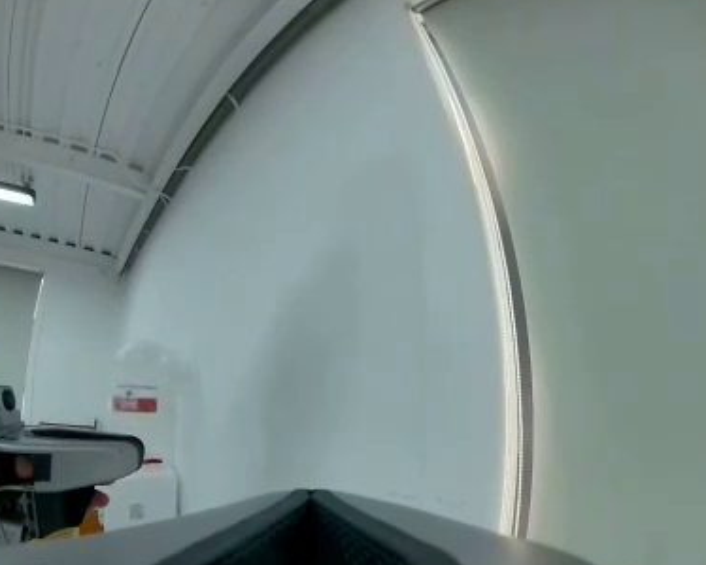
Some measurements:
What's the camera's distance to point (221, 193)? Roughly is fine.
1.2 metres
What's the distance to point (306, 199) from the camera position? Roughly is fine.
0.8 metres
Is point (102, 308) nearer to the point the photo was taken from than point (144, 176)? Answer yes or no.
no
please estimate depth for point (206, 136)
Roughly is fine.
1.7 metres
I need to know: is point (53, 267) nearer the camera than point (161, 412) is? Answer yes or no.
no
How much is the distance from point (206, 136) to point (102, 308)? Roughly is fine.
2.8 metres
